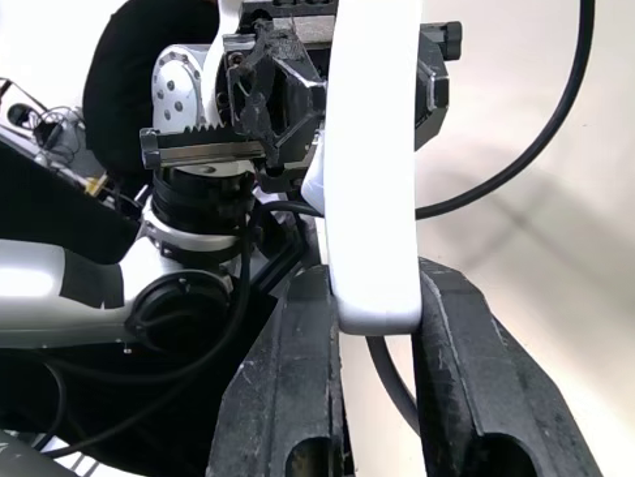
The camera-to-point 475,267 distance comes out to 11.3 inches.
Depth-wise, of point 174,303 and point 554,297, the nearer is point 554,297.
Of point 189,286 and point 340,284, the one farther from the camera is point 189,286.
